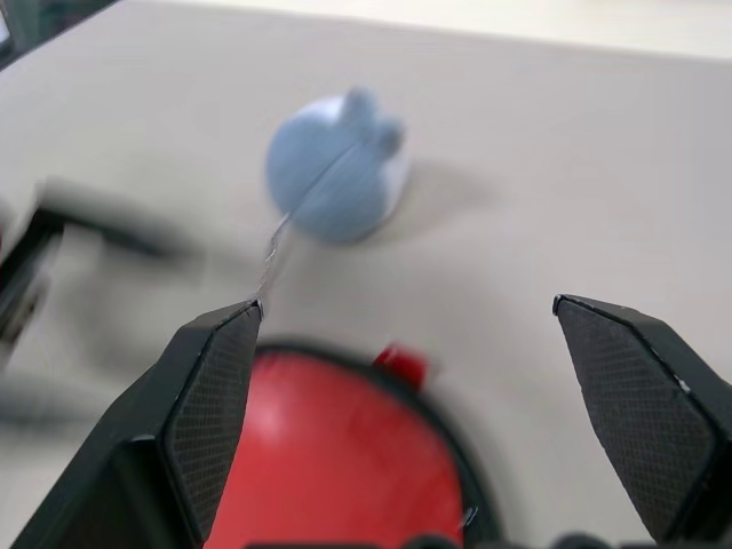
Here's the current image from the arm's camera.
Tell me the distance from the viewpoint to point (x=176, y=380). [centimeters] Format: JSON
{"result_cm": 6.8}
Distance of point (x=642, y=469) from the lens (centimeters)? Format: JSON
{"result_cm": 7.5}
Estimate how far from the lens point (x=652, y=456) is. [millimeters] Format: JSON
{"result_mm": 72}
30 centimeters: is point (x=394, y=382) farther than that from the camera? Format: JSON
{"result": false}
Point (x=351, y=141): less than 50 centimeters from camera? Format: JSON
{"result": true}
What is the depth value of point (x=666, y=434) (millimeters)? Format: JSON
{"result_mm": 69}
